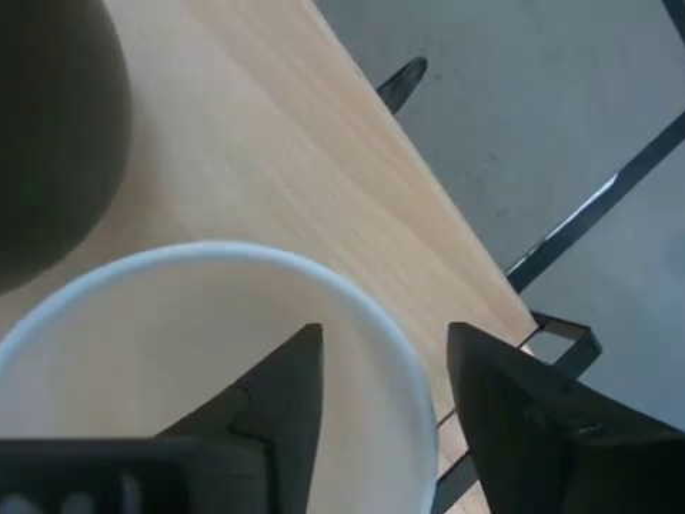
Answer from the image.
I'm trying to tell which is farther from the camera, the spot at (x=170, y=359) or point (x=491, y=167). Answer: Point (x=491, y=167).
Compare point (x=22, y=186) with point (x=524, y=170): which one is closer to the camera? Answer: Point (x=22, y=186).
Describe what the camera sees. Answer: Two black gripper fingers reach in from the bottom of the view, near the rim of a round white container on a light wooden surface. A dark, rounded object sits at the upper left. Past the edge of the wood there are black bars and a plain grey floor.
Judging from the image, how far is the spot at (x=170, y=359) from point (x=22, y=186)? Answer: 9.3 cm.
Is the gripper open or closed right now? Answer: It is open.
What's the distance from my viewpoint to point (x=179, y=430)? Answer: 6.1 cm.
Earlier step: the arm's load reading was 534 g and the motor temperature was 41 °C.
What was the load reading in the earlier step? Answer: 534 g
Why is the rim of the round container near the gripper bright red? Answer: The rim isn't red; it is white with a slightly bluish tint.
